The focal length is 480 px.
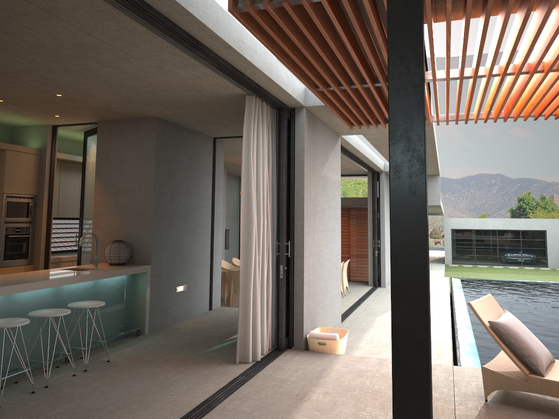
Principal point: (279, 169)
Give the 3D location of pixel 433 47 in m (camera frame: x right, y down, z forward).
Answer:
(1.10, -0.87, 3.44)

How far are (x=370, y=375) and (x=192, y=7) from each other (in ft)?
12.6

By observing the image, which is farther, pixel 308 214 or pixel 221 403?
pixel 308 214

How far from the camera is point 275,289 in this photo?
591cm

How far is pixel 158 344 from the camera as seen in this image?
19.3 ft

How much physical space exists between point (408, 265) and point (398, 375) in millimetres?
363

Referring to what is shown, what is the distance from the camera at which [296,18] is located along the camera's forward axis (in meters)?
2.96

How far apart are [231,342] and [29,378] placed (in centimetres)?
243

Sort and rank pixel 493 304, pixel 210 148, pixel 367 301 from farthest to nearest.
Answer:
pixel 367 301 → pixel 210 148 → pixel 493 304

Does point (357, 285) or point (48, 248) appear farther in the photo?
point (357, 285)

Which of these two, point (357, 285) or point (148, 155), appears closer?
point (148, 155)

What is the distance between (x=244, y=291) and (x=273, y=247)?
2.65 feet

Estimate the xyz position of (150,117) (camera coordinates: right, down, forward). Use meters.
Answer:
(-1.82, -0.73, 6.78)

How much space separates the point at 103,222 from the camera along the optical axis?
687 centimetres

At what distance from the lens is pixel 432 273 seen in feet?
76.2

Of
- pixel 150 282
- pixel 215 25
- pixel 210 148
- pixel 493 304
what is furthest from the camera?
pixel 210 148

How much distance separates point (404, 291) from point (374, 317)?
8.14 m

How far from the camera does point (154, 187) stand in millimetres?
6678

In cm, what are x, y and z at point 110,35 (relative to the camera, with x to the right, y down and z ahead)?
(-133, -105, 379)

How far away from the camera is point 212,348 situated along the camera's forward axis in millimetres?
5711

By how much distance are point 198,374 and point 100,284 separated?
1.84 m

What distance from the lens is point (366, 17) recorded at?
3403mm

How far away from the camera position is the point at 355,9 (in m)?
2.97
